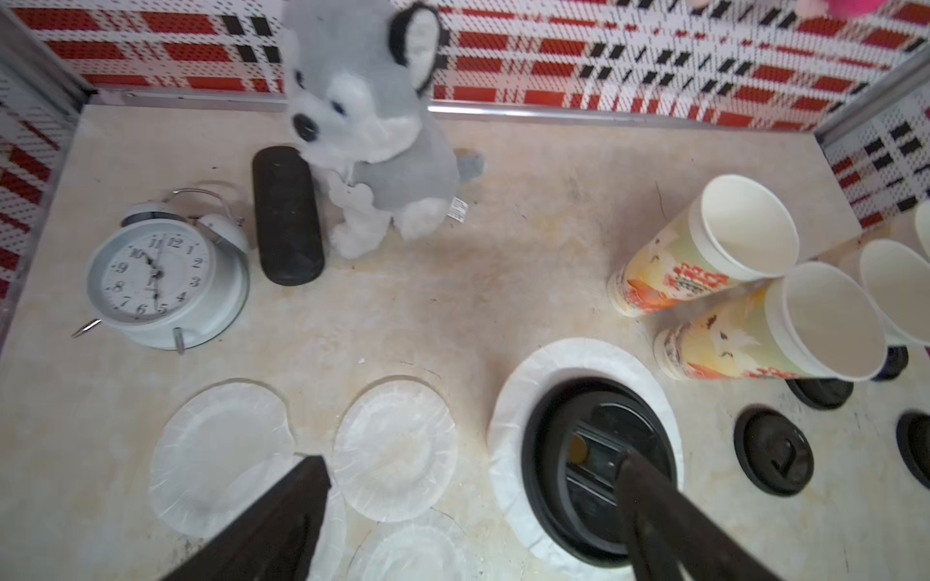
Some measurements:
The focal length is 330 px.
Operator: If every pixel's x is replaced by image width minus x, does the grey plush dog then sit to the right or left of the alarm clock?
Robot: left
Operator: Which direction, left or right from the camera's perspective, does the alarm clock travel if someone pushes it directly away from the grey plush dog?
Robot: left
